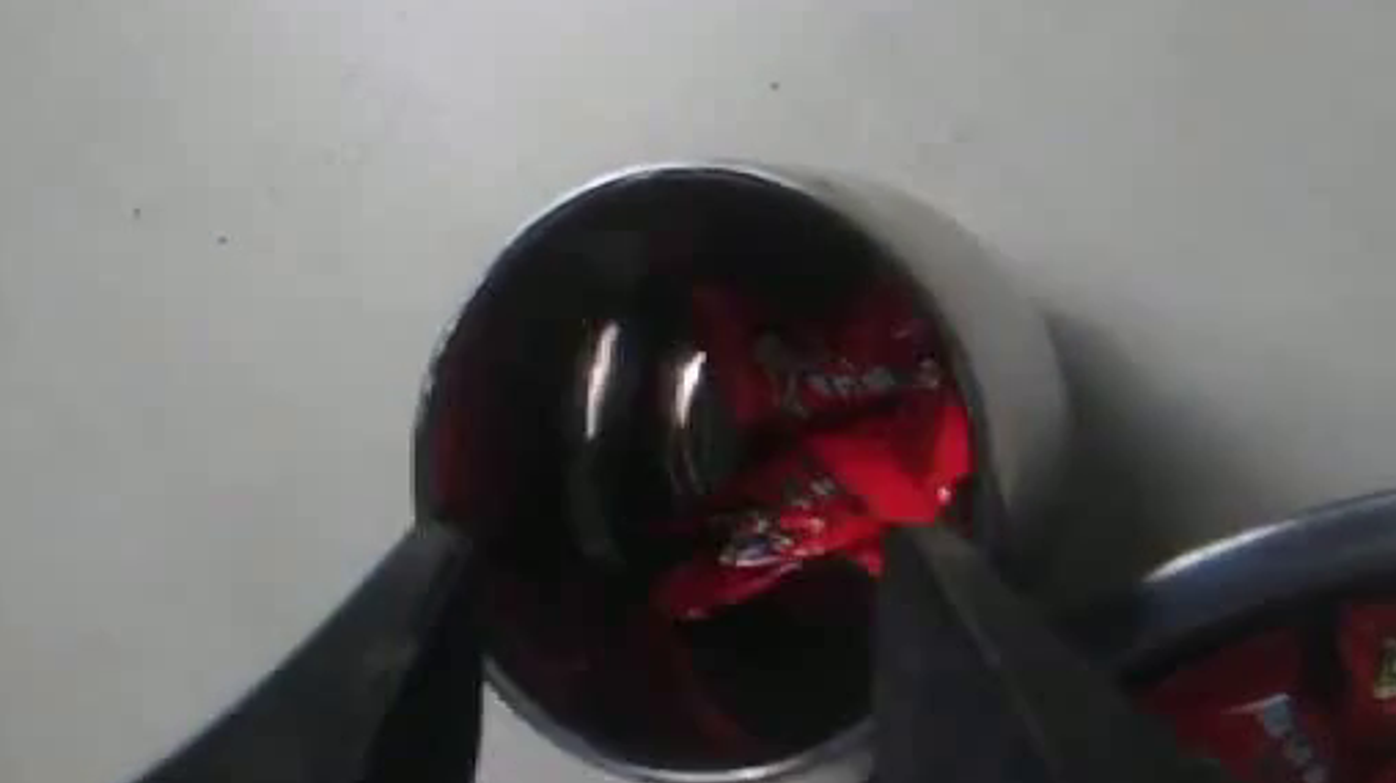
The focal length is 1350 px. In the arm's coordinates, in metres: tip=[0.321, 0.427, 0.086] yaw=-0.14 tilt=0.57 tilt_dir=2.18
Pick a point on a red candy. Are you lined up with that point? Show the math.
Red candy: pixel (828, 451)
Spot straight below the gripper: (872, 524)
Error right in the picture ≈ -0.007 m
Error up in the picture ≈ 0.009 m
Picture right, in the arm's axes = (cos(yaw), sin(yaw)) = (cos(-0.14), sin(-0.14)) = (0.990, -0.140)
Picture up, in the arm's axes = (-sin(yaw), cos(yaw)) = (0.140, 0.990)
Move = error right × picture right + error up × picture up = -0.007 × (0.990, -0.140) + 0.009 × (0.140, 0.990) = (-0.006, 0.010) m
New position = tip + move = (0.321, 0.427) + (-0.006, 0.010) = (0.315, 0.437) m
Length of the move = √((-0.006)² + 0.010²) = 0.012 m
Lined up (within 0.02 m)? 0.012 < 0.02, so yes
